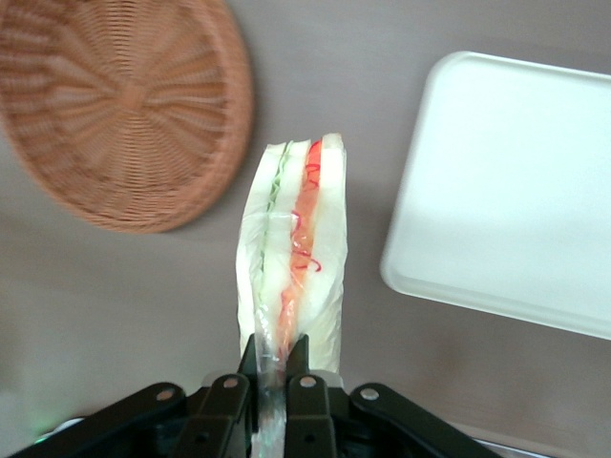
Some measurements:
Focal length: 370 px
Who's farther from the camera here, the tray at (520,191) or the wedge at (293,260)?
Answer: I think the tray.
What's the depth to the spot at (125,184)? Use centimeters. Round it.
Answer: It's about 45 centimeters away.
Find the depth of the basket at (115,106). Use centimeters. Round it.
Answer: 42 centimeters, roughly.
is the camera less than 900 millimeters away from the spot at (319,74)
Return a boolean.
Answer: true
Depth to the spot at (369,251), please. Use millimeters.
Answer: Depth: 443 millimeters.
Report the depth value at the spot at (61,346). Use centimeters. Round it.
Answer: Approximately 55 centimeters.
